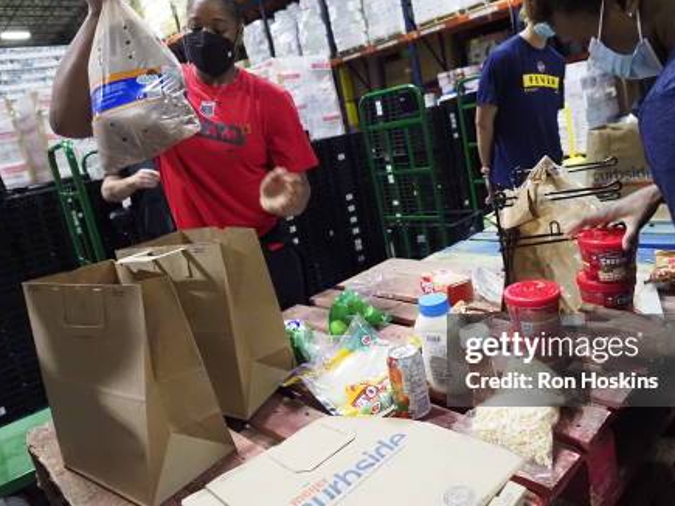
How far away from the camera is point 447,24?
15.6ft

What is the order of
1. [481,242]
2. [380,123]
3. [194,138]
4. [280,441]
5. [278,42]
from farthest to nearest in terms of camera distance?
1. [278,42]
2. [380,123]
3. [481,242]
4. [194,138]
5. [280,441]

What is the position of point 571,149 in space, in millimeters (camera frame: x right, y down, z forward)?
(1890, -833, 4033)

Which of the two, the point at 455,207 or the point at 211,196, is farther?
the point at 455,207

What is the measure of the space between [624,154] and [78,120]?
3.20 metres

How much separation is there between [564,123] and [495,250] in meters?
2.59

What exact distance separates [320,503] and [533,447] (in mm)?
359

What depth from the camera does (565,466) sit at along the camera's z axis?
0.82 meters

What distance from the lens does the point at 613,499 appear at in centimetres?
100

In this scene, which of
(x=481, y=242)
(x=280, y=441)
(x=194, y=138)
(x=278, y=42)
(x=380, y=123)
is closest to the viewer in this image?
(x=280, y=441)

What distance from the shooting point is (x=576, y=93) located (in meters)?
3.87

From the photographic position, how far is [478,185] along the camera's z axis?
5037 mm

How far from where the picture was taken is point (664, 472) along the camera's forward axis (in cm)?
132

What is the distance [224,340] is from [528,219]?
2.40 ft

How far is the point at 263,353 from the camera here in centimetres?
116

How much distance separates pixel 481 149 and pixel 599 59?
6.78 feet

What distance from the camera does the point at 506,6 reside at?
426cm

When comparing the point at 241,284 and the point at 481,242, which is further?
the point at 481,242

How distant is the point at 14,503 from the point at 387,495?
2.34 meters

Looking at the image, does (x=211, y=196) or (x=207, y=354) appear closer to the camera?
(x=207, y=354)

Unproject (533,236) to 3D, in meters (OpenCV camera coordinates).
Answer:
(0.45, -0.04, 1.16)

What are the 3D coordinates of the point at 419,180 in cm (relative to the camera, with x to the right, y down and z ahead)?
(75, -65, 459)

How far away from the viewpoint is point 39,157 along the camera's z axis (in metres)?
4.82
